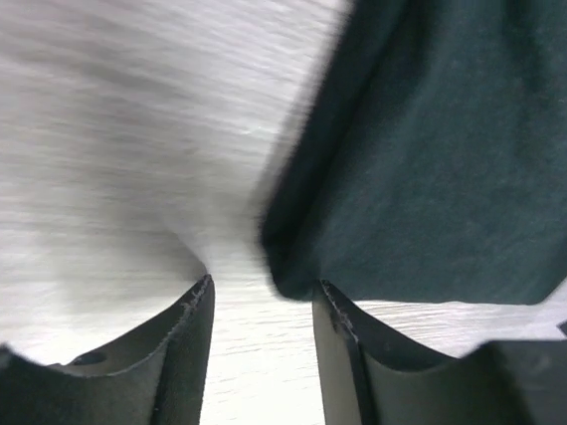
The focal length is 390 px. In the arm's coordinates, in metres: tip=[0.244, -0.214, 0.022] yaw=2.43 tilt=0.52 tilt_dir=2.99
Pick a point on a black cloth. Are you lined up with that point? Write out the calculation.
Black cloth: pixel (436, 184)
Going straight down, the gripper lands at: (253, 269)
Error right in the image: about 0.081 m
Error up in the image: about 0.025 m
Image right, in the arm's axes = (cos(yaw), sin(yaw)) = (cos(2.43), sin(2.43)) = (-0.757, 0.653)
Image up, in the arm's axes = (-sin(yaw), cos(yaw)) = (-0.653, -0.757)
Move = error right * image right + error up * image up = 0.081 * (-0.757, 0.653) + 0.025 * (-0.653, -0.757) = (-0.078, 0.034) m
New position = tip + move = (0.244, -0.214) + (-0.078, 0.034) = (0.166, -0.180) m
Length of the move = sqrt((-0.078)^2 + 0.034^2) = 0.085 m
Lined up (within 0.02 m)? 0.085 >= 0.02, so no
